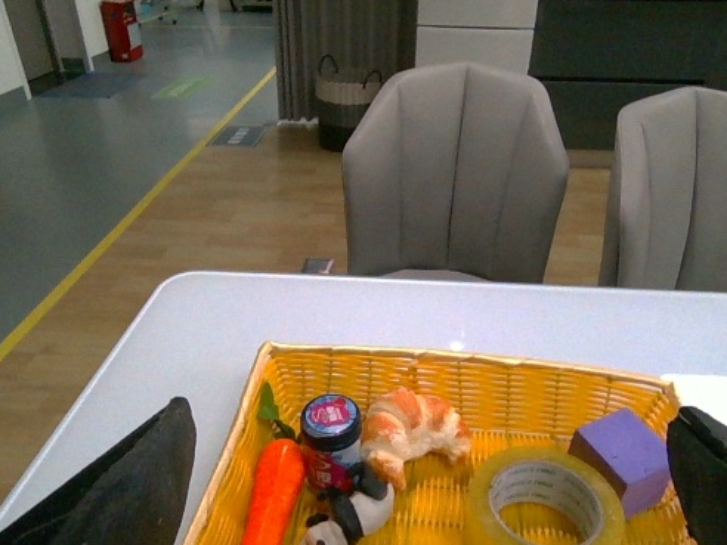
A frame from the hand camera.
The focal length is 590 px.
the tape camera distance: 45.3 centimeters
depth reading for pixel (449, 299): 78.9 centimeters
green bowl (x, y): Green bowl not found
